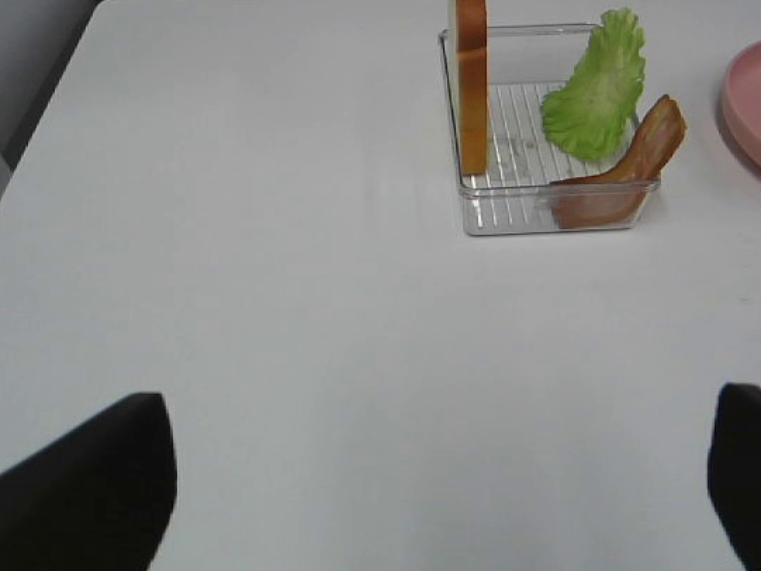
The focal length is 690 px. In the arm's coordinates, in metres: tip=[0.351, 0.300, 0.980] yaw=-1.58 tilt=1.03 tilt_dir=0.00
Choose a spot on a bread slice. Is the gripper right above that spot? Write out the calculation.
Bread slice: at (467, 17)
Going straight down, the gripper lands: below the picture
Gap right in the picture ≈ 0.017 m
Gap up in the picture ≈ 0.343 m
Picture right, in the arm's axes = (cos(yaw), sin(yaw)) = (cos(-1.58), sin(-1.58)) = (-0.009, -1.000)
Picture up, in the arm's axes = (-sin(yaw), cos(yaw)) = (1.000, -0.009)
Move = gap right × picture right + gap up × picture up = 0.017 × (-0.009, -1.000) + 0.343 × (1.000, -0.009) = (0.343, -0.020) m
Target = tip + move = (0.351, 0.300) + (0.343, -0.020) = (0.694, 0.280) m
Distance to move = √(0.343² + (-0.020)²) = 0.344 m
Lined up (within 0.02 m)? 0.344 ≥ 0.02, so no
